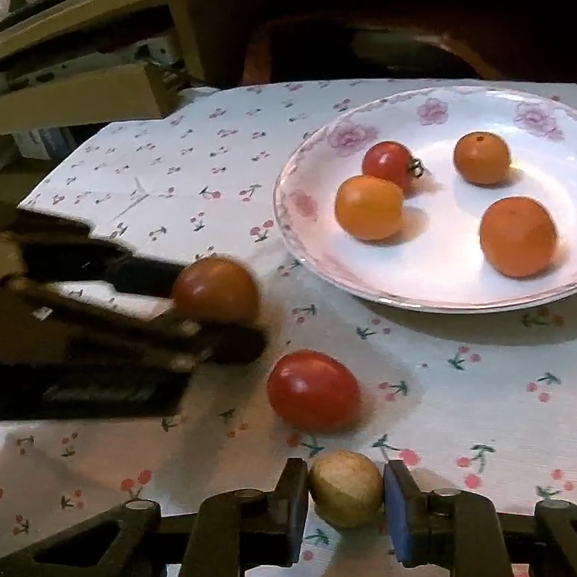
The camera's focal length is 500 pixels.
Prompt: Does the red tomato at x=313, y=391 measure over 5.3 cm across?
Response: no

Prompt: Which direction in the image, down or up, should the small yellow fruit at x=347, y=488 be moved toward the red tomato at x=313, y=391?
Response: up

